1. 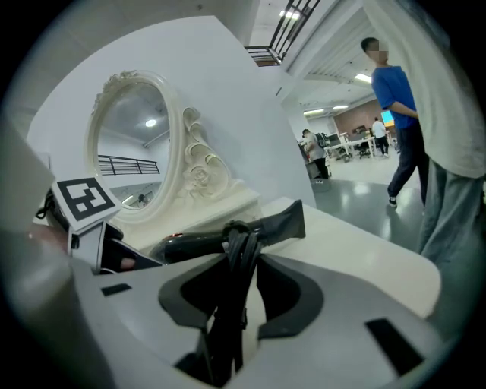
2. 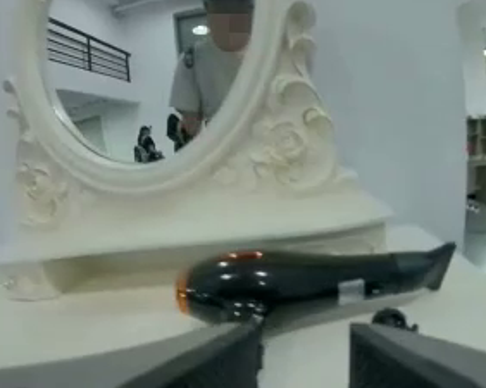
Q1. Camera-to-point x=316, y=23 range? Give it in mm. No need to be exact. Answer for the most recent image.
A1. 389 millimetres from the camera.

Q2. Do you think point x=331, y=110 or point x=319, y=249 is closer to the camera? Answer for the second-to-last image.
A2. Point x=319, y=249 is closer.

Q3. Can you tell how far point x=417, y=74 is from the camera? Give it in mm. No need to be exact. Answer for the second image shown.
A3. 401 millimetres or so.

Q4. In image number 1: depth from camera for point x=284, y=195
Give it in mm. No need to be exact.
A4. Roughly 439 millimetres from the viewpoint.

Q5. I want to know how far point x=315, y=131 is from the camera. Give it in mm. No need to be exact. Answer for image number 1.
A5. It's about 3605 millimetres away.

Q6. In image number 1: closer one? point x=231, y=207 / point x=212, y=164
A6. Looks like point x=231, y=207.

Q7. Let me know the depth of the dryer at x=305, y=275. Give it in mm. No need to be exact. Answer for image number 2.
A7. The dryer at x=305, y=275 sits about 242 millimetres away.

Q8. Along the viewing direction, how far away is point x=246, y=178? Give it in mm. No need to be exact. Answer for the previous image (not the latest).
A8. Looks like 402 millimetres.

